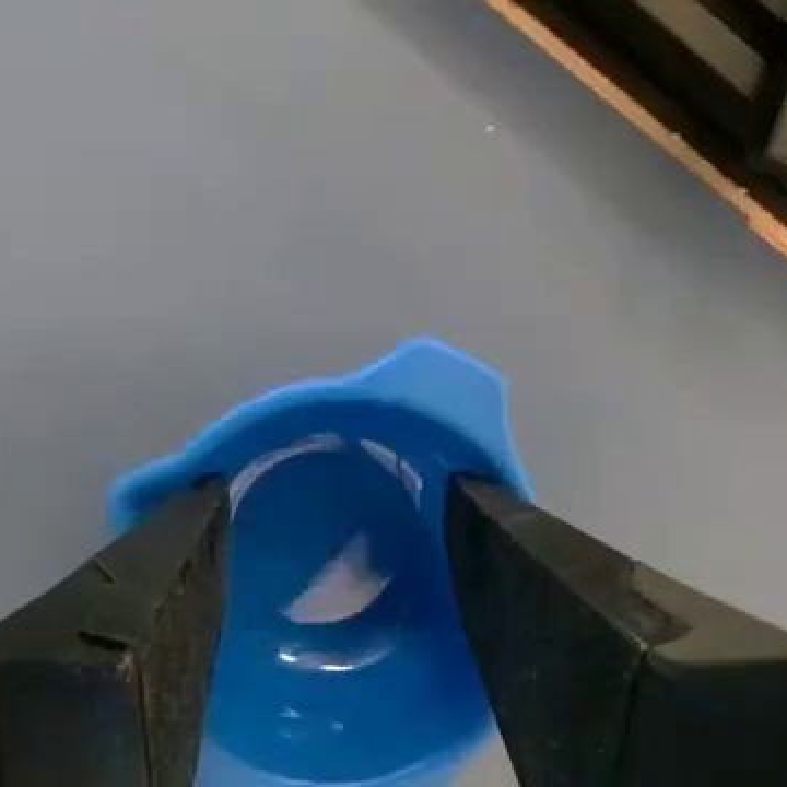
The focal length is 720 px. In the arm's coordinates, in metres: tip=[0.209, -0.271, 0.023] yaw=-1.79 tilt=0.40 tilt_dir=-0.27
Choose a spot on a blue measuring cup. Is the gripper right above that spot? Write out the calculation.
Blue measuring cup: pixel (344, 573)
Where the gripper would land: (354, 515)
Offset right in the picture ~ -0.001 m
Offset up in the picture ~ -0.010 m
Picture right, in the arm's axes = (cos(yaw), sin(yaw)) = (cos(-1.79), sin(-1.79)) = (-0.217, -0.976)
Picture up, in the arm's axes = (-sin(yaw), cos(yaw)) = (0.976, -0.217)
Move = offset right * picture right + offset up * picture up = -0.001 * (-0.217, -0.976) + (-0.010) * (0.976, -0.217) = (-0.010, 0.003) m
Target = tip + move = (0.209, -0.271) + (-0.010, 0.003) = (0.199, -0.268) m
Length of the move = sqrt((-0.010)**2 + 0.003**2) = 0.010 m
Lined up (within 0.02 m)? 0.010 < 0.02, so yes
